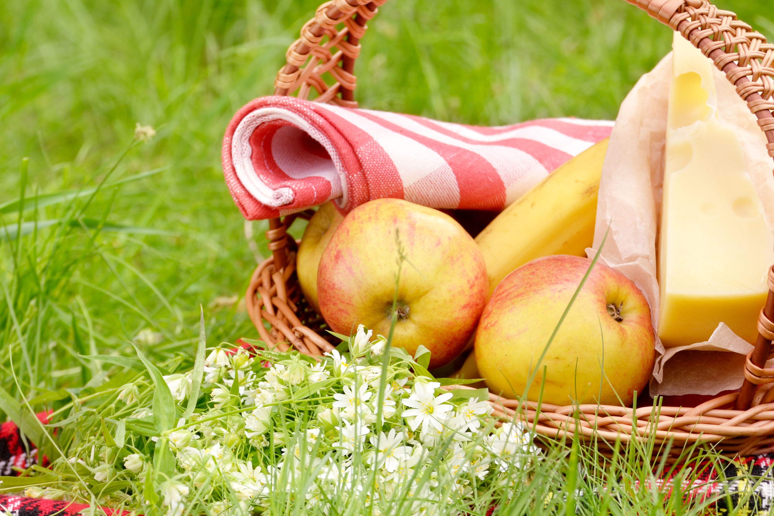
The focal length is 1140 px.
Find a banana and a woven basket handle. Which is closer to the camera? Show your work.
Banana: at (546, 217), depth ≈ 55.6 cm
Woven basket handle: at (659, 1), depth ≈ 47.5 cm
Depths: 47.5 < 55.6
Closer to the camera: woven basket handle
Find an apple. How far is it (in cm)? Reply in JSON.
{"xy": [580, 344], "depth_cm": 48.2}
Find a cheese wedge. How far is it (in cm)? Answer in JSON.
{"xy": [706, 216], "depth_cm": 50.7}
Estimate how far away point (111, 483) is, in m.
0.45
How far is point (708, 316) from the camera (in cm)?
48.9
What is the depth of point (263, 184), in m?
0.56
